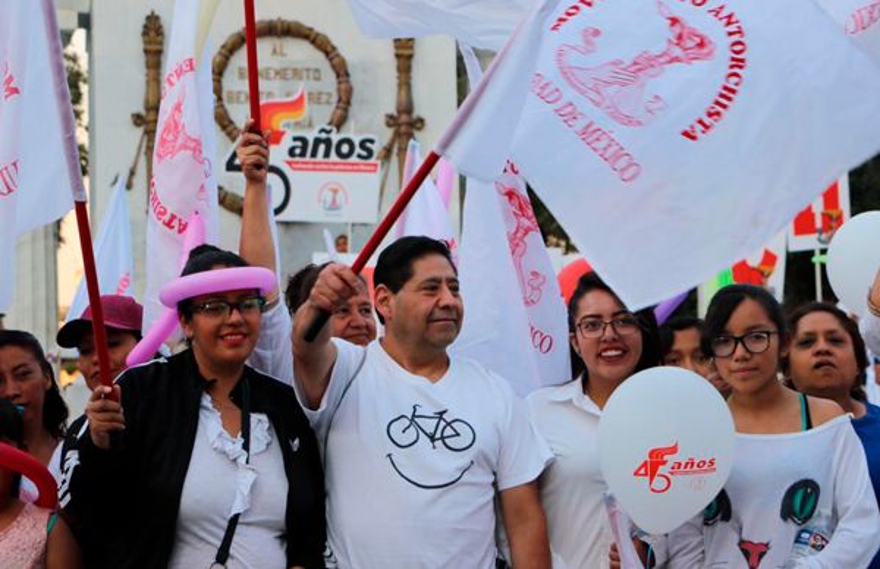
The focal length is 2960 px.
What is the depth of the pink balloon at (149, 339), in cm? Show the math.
Endpoints: (175, 308), (129, 367)
Real size ≈ 22.8 cm
Apparent size = √((175 − 129)² + (367 − 308)²) = 75 px
Depth = focal length × real size / apparent size = 2960 × 22.8 / 75 = 899.8 cm
